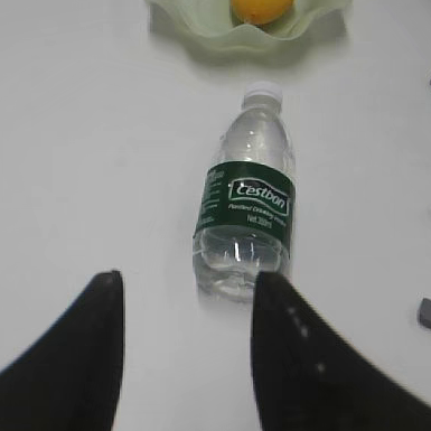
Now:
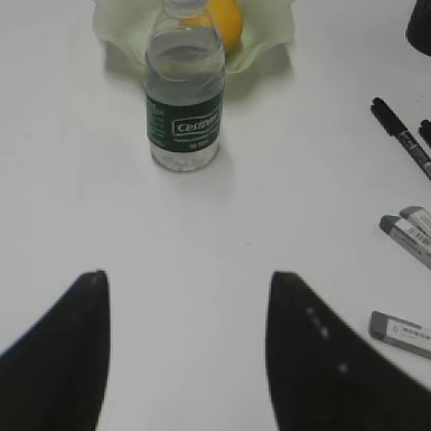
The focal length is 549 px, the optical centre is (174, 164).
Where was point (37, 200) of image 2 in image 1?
[79, 166]
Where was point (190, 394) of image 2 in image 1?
[229, 371]
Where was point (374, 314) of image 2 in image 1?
[424, 301]
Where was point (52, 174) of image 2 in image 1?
[94, 139]
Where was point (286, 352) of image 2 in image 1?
on the gripper
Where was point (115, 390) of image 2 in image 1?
[154, 362]
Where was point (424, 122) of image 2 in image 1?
out of view
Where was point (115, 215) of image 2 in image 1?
[158, 185]
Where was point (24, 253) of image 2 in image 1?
[65, 219]
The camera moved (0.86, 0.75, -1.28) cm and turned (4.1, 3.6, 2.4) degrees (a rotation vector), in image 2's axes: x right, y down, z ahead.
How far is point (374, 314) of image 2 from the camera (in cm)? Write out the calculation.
In image 1: (424, 301)
Lens distortion: small
Corrected for the turn = (424, 301) rotated by (-4.1, -3.6, -2.4) degrees = (394, 329)
Shift in x = 394 - 374 = 20 px
Pixels from centre = 394 - 174 = 220 px
Depth = (focal length × move right - pixels from centre × move ahead) / shift = (549 × 0.86 - 220 × (-1.28)) / 20 = (472.14 - (-281.6)) / 20 = 753.74 / 20 = 37.7 cm
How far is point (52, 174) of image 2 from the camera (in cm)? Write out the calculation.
In image 1: (94, 139)
Lens distortion: small
Corrected for the turn = (94, 139) rotated by (-4.1, -3.6, -2.4) degrees = (58, 182)
Shift in y = 182 - 174 = 8 px, too small to triangulate
Depth ≈ 46.9 cm
